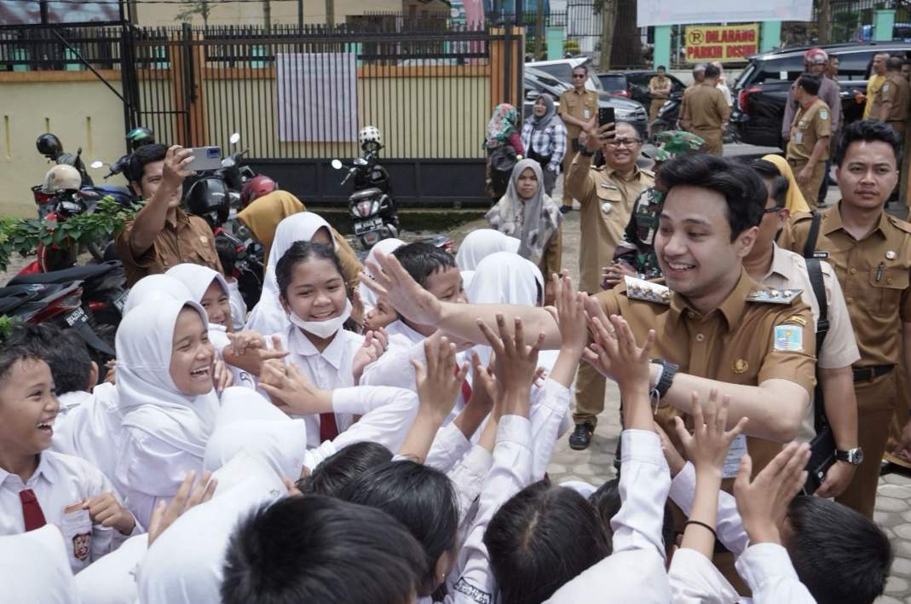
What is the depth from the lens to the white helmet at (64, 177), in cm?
627.3
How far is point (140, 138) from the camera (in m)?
8.379
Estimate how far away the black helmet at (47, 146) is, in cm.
874.2
